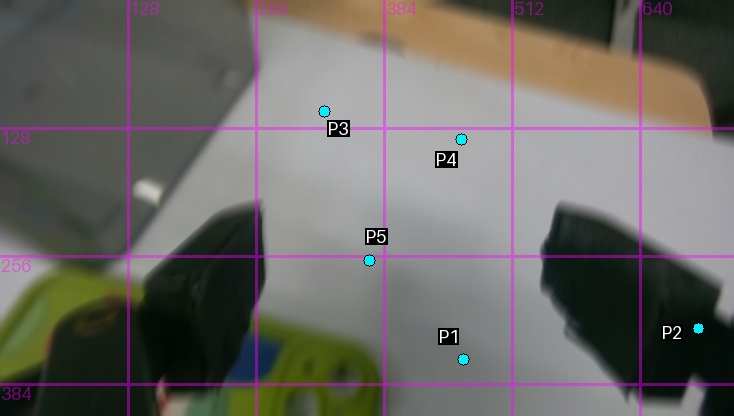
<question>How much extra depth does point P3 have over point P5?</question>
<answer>0.045 metres</answer>
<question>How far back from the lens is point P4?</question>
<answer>0.225 metres</answer>
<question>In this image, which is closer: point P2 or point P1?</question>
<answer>point P2</answer>
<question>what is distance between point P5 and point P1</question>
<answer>0.061 metres</answer>
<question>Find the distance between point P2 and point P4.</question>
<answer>0.175 metres</answer>
